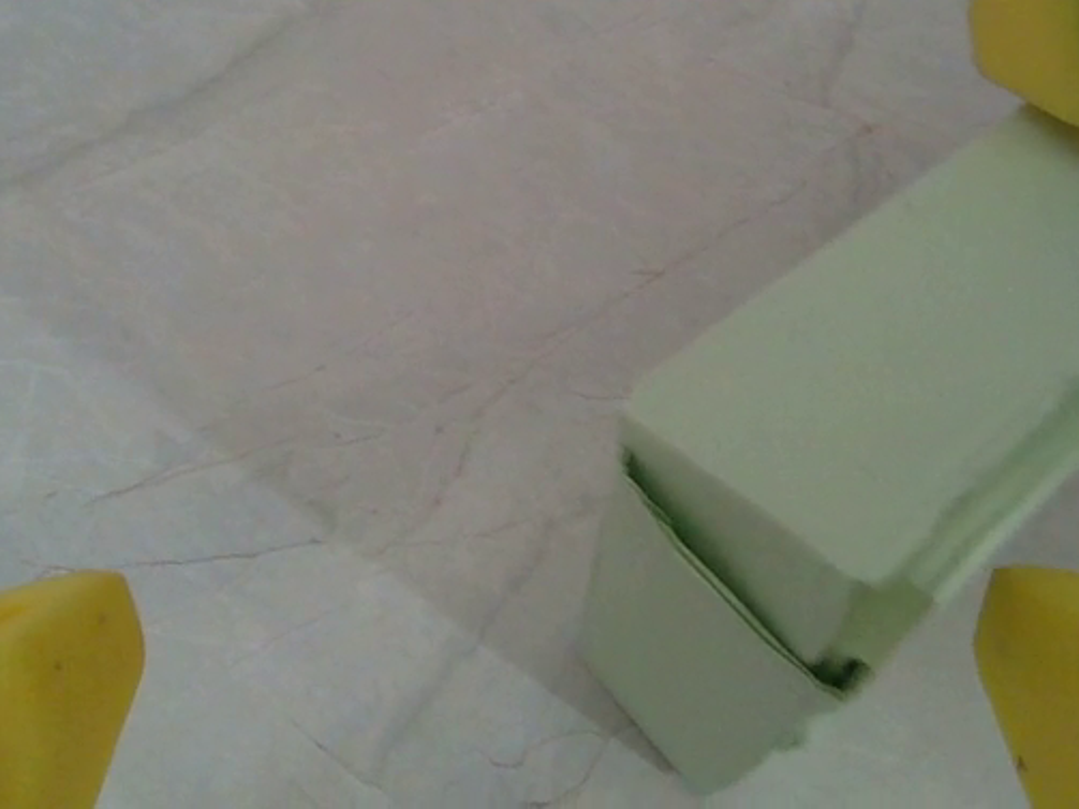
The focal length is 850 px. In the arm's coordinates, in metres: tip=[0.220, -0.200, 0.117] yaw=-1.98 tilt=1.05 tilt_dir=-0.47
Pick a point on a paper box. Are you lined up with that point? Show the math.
Paper box: pixel (906, 425)
Going straight down, the gripper lands at: (507, 733)
Error right in the image ≈ 0.040 m
Error up in the image ≈ 0.019 m
Image right, in the arm's axes = (cos(yaw), sin(yaw)) = (cos(-1.98), sin(-1.98)) = (-0.398, -0.917)
Image up, in the arm's axes = (-sin(yaw), cos(yaw)) = (0.917, -0.398)
Move = error right * image right + error up * image up = 0.040 * (-0.398, -0.917) + 0.019 * (0.917, -0.398) = (0.002, -0.044) m
Goal = tip + move = (0.220, -0.200) + (0.002, -0.044) = (0.222, -0.244) m
Length of the move = sqrt(0.002^2 + (-0.044)^2) = 0.044 m
Lined up (within 0.02 m)? 0.044 >= 0.02, so no
